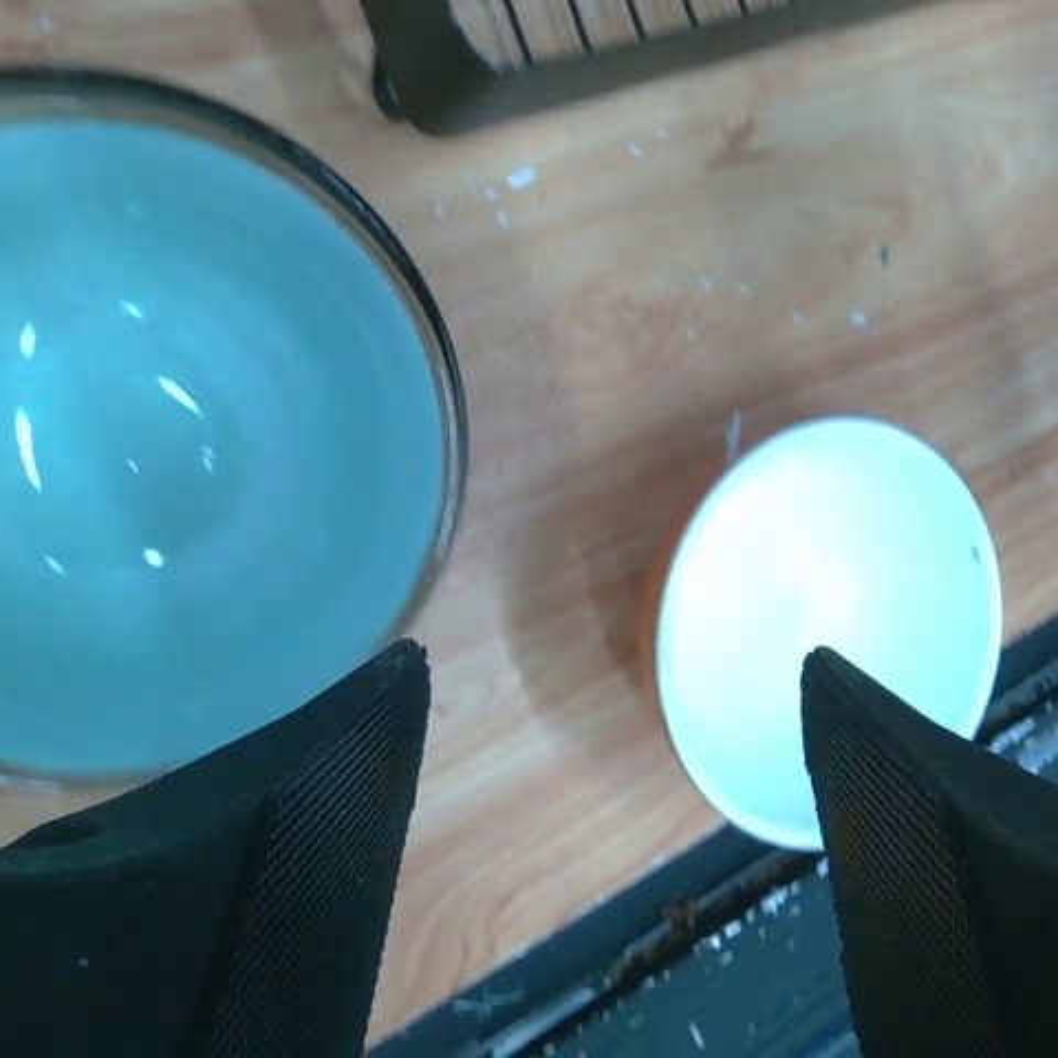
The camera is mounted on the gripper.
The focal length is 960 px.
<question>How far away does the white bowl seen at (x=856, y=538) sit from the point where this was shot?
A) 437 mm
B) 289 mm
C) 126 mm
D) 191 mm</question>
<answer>B</answer>
